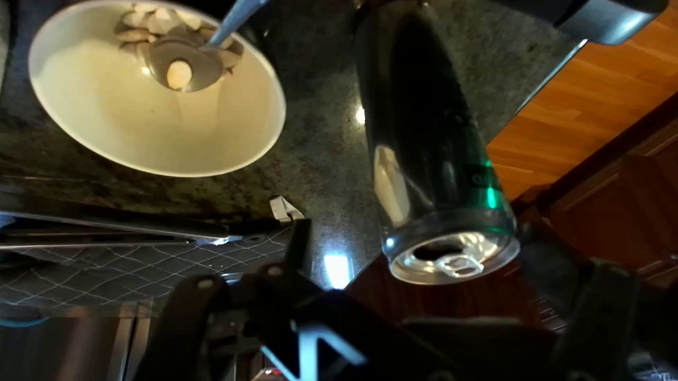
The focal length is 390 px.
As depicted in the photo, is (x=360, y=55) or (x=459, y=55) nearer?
(x=360, y=55)

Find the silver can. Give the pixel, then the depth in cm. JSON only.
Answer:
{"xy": [451, 254], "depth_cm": 15.4}

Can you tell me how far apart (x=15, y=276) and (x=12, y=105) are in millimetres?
231

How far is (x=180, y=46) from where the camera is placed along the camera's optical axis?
211 millimetres

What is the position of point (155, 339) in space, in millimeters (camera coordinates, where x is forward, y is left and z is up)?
(87, 41, -33)

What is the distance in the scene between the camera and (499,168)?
1.886 metres

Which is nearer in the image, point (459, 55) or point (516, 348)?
point (516, 348)

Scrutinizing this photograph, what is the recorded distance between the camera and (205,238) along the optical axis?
1.196 feet

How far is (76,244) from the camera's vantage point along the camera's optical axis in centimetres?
35.0

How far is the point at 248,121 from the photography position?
230 millimetres

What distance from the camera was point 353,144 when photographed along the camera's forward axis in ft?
1.085

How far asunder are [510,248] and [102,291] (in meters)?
0.471

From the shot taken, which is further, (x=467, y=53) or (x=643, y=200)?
(x=643, y=200)

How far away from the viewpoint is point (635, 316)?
0.295ft

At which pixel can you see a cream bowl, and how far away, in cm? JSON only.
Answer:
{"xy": [159, 126], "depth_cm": 23.9}

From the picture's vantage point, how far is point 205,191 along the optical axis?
1.195 feet

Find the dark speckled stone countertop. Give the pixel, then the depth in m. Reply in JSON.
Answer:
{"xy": [323, 159], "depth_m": 0.343}

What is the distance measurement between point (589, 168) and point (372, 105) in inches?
79.82

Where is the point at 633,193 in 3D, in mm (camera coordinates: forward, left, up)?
(1652, -1238, -5)

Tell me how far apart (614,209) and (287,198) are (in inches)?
72.11
